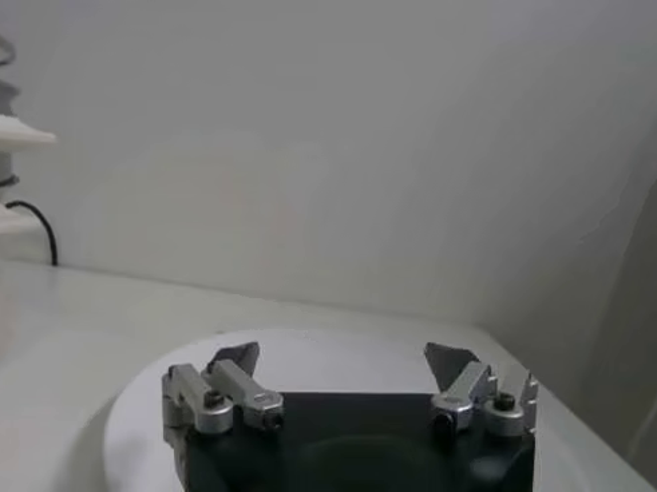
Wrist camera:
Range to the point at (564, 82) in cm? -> The point at (564, 82) sits about 61.1 centimetres away.
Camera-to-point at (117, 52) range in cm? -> Estimated at 57.7 centimetres.
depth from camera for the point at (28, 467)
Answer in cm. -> 25.6 centimetres or so.
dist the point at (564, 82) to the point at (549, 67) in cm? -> The distance is about 3.0 centimetres.
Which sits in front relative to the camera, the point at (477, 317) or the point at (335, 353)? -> It's the point at (335, 353).
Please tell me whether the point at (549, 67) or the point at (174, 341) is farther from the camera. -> The point at (549, 67) lies farther out.
